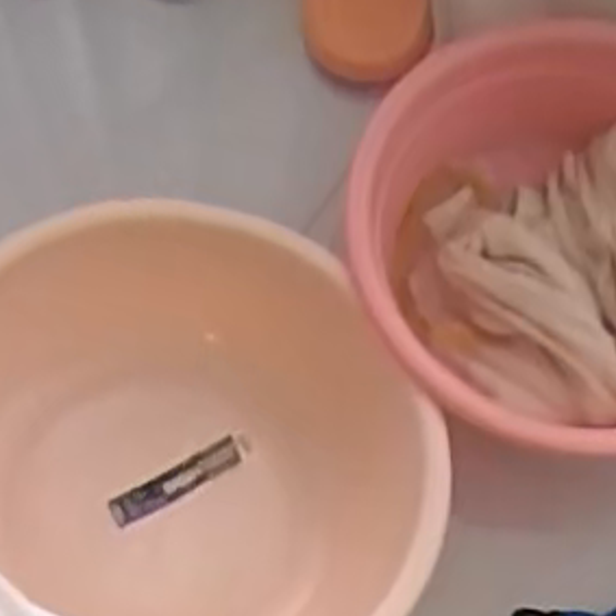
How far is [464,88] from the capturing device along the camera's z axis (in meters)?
0.917

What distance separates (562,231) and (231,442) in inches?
10.94

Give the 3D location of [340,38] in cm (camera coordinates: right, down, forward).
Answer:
(2.5, -20.5, 96.8)

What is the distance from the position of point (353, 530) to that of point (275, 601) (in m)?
0.068

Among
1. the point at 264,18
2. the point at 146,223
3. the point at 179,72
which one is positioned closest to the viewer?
the point at 146,223

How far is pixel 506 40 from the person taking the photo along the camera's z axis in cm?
87.3

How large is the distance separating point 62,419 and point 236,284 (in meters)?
0.146

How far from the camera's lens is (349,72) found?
952 millimetres

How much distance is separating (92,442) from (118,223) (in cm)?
14.5

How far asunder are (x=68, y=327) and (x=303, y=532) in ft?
0.666

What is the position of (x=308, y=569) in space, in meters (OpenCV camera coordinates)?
(0.000, 0.167, 0.818)

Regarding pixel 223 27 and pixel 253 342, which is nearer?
pixel 253 342

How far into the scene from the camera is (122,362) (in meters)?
0.836

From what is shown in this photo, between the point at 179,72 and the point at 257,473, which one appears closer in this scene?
the point at 257,473

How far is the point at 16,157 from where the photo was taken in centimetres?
173.9

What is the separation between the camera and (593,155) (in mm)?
906

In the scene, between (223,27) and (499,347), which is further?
(223,27)

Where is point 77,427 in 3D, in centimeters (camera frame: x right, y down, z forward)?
(-15.1, 7.8, 83.1)

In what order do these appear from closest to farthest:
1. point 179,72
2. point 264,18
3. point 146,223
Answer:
point 146,223, point 264,18, point 179,72

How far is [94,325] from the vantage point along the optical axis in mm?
831

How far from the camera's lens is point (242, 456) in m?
0.834

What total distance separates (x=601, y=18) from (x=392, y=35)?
15.5cm

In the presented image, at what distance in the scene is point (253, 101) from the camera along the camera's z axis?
102.8 centimetres
